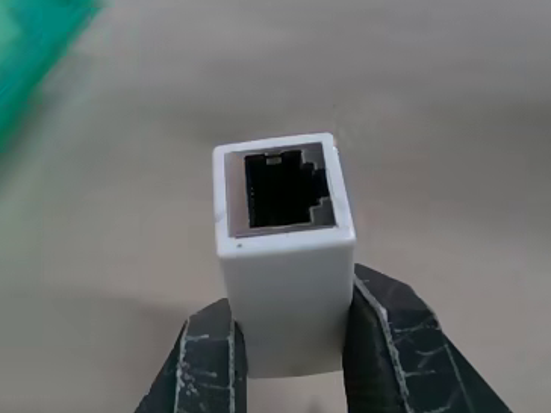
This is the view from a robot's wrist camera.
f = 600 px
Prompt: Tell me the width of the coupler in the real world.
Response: 0.7 inches

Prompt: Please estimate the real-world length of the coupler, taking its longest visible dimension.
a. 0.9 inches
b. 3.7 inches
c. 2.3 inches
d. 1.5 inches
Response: d

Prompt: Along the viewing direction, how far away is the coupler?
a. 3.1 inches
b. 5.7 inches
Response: a

